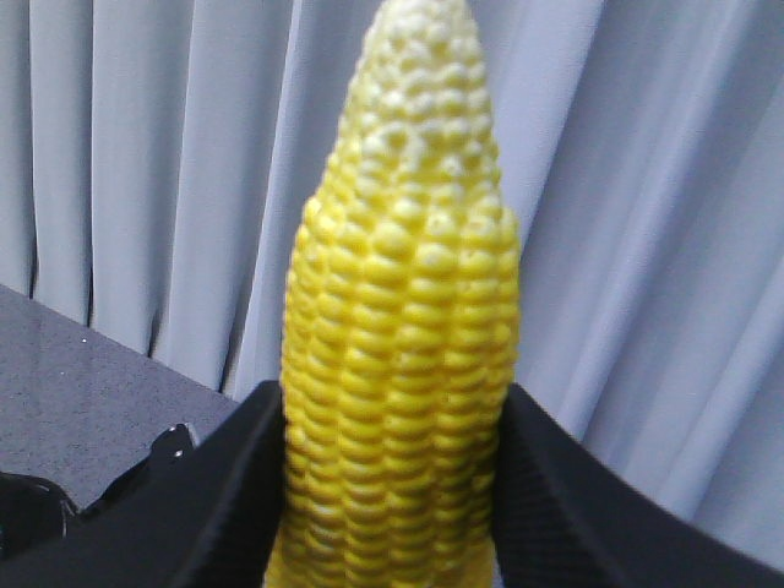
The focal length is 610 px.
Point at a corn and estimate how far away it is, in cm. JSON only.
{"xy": [401, 321], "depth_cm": 9.2}
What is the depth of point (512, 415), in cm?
10.0
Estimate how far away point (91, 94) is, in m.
0.765
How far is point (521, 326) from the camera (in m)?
0.673
